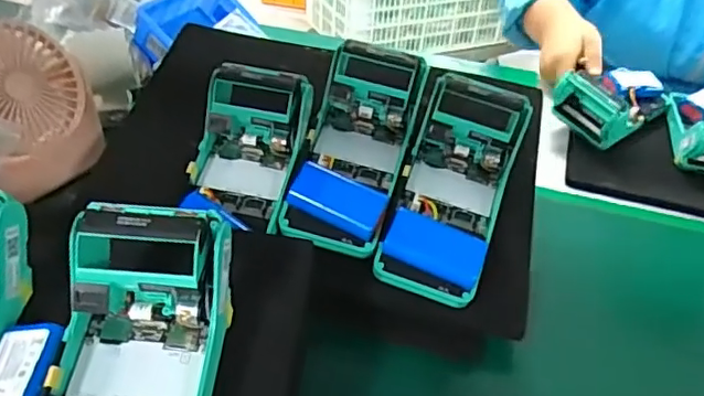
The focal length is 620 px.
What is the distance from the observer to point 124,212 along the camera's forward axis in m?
0.305

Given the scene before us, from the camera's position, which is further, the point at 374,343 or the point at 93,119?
the point at 93,119

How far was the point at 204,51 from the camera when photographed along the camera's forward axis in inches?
21.62

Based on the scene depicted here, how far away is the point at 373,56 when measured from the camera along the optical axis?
0.490 m

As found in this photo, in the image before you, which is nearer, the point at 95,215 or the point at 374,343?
the point at 95,215

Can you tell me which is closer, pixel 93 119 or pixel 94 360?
pixel 94 360

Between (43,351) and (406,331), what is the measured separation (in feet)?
0.785

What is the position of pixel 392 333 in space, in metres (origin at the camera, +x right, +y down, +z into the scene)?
(0.029, 0.097, 0.444)

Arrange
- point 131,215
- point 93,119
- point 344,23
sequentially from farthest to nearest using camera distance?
point 344,23 > point 93,119 > point 131,215

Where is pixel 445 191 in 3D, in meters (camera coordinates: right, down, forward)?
(0.072, -0.005, 0.482)

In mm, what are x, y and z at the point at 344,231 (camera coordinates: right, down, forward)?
(-5, 23, 435)

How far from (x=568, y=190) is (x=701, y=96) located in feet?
0.763

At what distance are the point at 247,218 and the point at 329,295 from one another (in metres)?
0.079

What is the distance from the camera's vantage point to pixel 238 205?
45.5 centimetres

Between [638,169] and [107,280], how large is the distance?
1.828 feet

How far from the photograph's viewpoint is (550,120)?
0.735 meters

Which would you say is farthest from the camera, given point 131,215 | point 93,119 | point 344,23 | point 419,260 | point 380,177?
point 344,23

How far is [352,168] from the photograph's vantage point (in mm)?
483

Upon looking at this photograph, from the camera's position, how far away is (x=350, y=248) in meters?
0.433

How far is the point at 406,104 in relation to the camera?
1.593 feet

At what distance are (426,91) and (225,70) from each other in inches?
6.13

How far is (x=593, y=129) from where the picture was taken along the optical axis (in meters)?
0.671

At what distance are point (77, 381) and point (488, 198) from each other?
1.022ft
